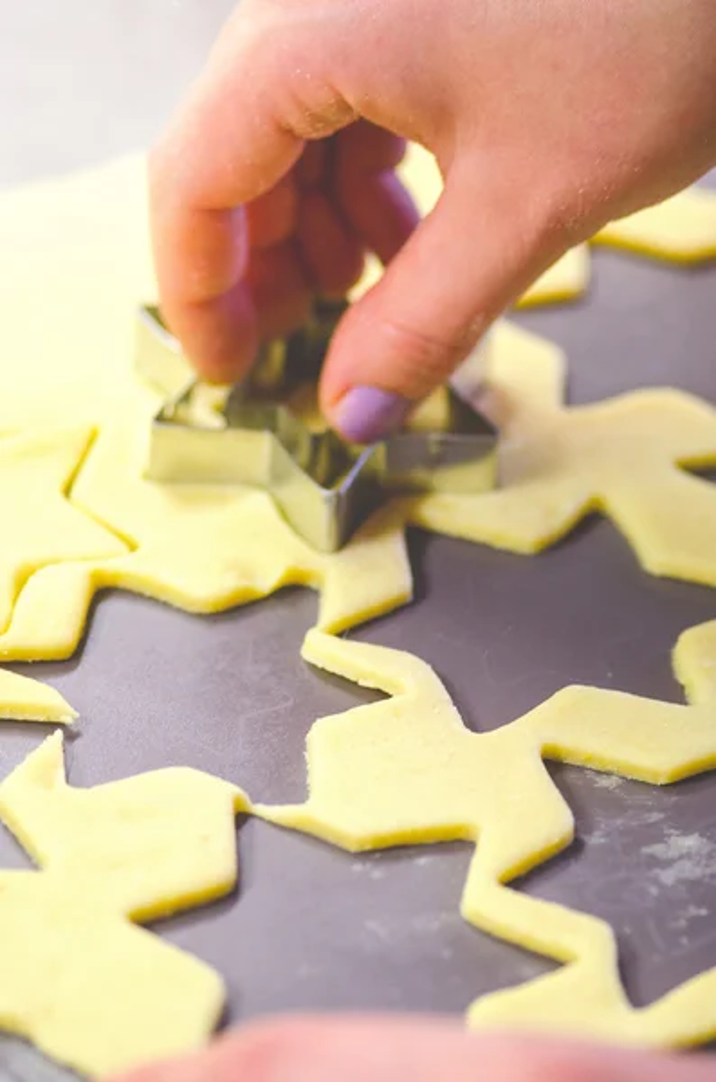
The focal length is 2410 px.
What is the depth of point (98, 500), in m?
0.436
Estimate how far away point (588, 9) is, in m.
0.387
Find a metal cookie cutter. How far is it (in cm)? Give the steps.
Location: (294, 448)
Endpoints: (139, 372), (493, 480)
Span in the image = √((493 - 139)² + (480 - 372)²) = 370 px
Real span ≈ 6.8 cm
Depth = focal length × real span / span in the image = 2410 × 6.8 / 370 = 44.3 cm
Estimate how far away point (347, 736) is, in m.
0.388
